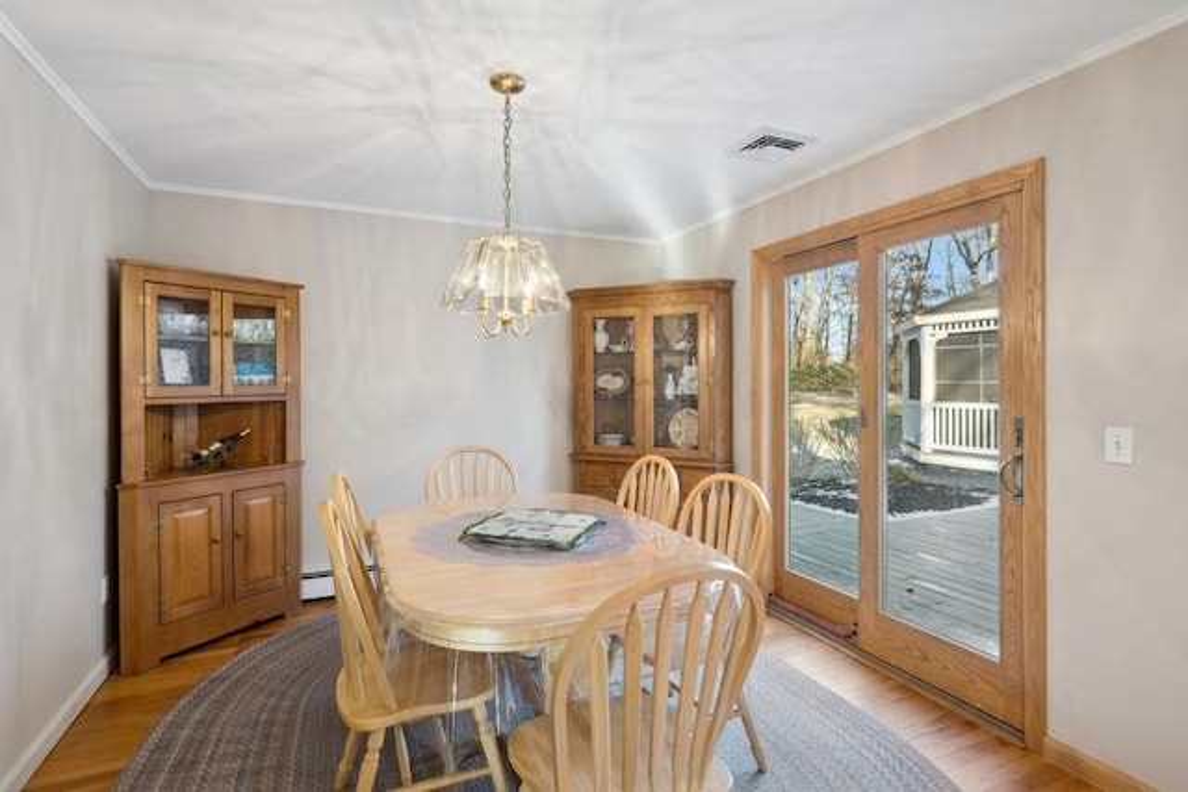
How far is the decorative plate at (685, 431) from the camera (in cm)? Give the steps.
Opposite edges: (683, 407), (683, 449)
Actual size ≈ 25.7 cm
Size in pixels = 449 - 407 = 42 px
Focal length ≈ 620 px
Depth = focal length * actual size / size in pixels = 620 * 25.7 / 42 = 379.4 cm
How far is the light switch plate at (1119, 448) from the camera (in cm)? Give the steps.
Opposite edges: (1119, 426), (1119, 464)
Actual size ≈ 11.9 cm
Size in pixels = 464 - 426 = 38 px
Depth = focal length * actual size / size in pixels = 620 * 11.9 / 38 = 194.2 cm
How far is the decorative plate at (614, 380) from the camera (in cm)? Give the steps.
Opposite edges: (594, 382), (630, 382)
Actual size ≈ 23.2 cm
Size in pixels = 630 - 594 = 36 px
Depth = focal length * actual size / size in pixels = 620 * 23.2 / 36 = 399.6 cm
